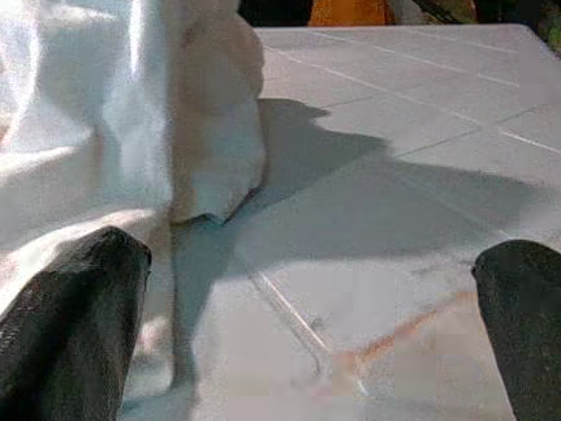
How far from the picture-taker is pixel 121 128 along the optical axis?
20.7 cm

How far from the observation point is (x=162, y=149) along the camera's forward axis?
0.688 ft

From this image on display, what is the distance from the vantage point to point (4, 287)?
15.6 centimetres

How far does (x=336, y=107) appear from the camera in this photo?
40.7 centimetres

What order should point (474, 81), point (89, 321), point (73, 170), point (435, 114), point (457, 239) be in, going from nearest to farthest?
point (89, 321) → point (73, 170) → point (457, 239) → point (435, 114) → point (474, 81)

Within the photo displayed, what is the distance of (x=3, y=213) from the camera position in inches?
6.92

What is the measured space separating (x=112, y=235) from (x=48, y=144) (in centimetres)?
12.6

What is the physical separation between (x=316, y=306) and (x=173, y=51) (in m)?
0.119

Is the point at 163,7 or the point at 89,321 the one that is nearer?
the point at 89,321

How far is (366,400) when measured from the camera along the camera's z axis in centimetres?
15.0

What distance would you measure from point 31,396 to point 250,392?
102 millimetres

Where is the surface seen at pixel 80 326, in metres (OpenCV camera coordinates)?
(-0.026, 0.015, 0.068)

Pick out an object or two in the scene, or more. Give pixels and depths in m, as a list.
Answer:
- garment [60, 132]: 0.198 m

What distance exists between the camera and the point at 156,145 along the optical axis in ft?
0.684

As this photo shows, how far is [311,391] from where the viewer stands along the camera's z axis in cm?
15.3

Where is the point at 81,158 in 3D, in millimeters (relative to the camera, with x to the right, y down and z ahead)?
(-73, -19, 194)

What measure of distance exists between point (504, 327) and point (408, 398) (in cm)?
6.6
